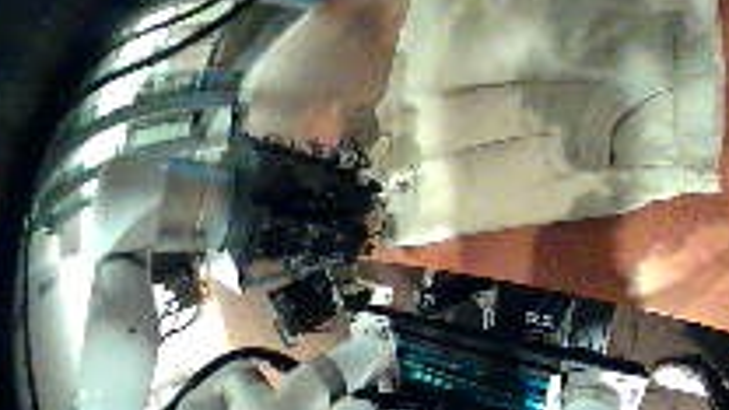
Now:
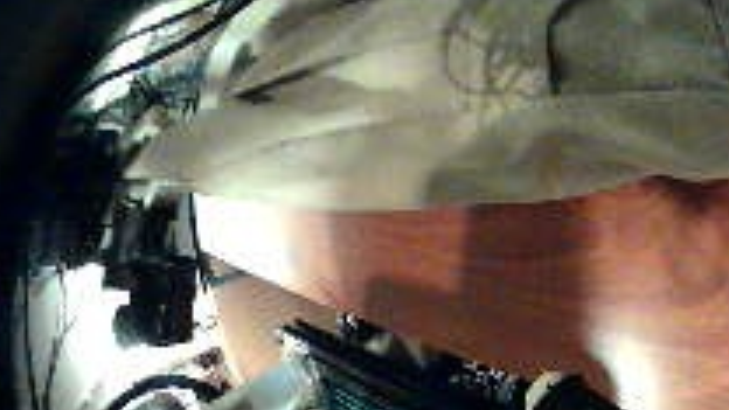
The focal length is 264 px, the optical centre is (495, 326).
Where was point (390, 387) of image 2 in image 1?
[462, 341]
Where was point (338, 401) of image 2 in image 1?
[409, 366]
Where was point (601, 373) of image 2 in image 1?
[625, 289]
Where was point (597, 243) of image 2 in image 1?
[620, 227]
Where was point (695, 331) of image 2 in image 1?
[666, 263]
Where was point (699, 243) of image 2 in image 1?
[662, 225]
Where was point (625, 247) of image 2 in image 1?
[632, 228]
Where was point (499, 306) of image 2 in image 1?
[574, 259]
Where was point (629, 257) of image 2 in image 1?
[633, 233]
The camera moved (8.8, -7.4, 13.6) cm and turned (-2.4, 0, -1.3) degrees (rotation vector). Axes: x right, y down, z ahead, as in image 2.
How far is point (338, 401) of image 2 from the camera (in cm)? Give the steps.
In image 1: (409, 366)
Lens distortion: too large to triangulate
Depth ≈ 40.6 cm
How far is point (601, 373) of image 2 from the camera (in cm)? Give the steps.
In image 1: (625, 289)
Lens distortion: too large to triangulate
Depth ≈ 13.3 cm
